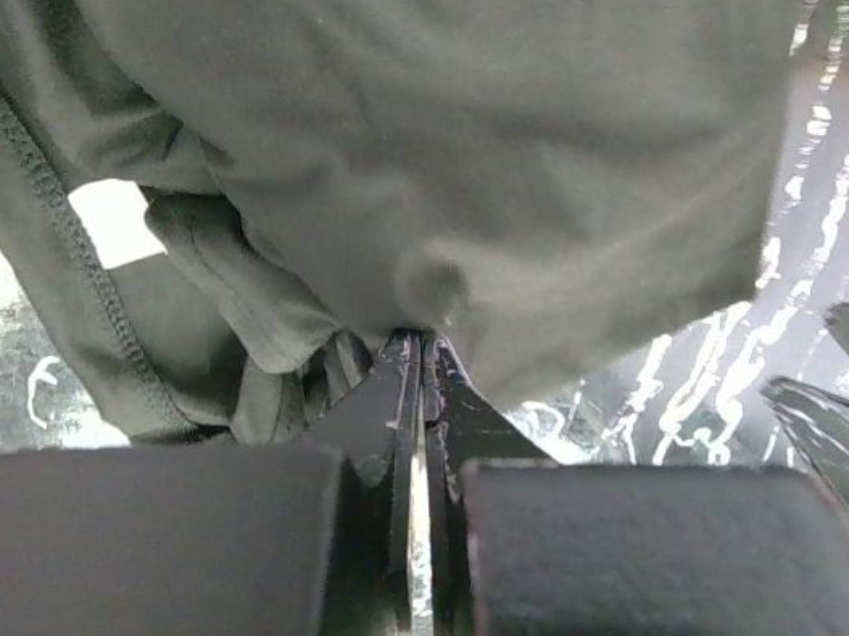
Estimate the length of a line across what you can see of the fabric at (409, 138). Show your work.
Actual span ≈ 22.4 cm
Opposite edges: (47, 138), (780, 138)
Apparent span = 780 - 47 = 733 px
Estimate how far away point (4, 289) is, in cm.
17.7
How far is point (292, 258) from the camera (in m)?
0.157
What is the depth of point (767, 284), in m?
0.321
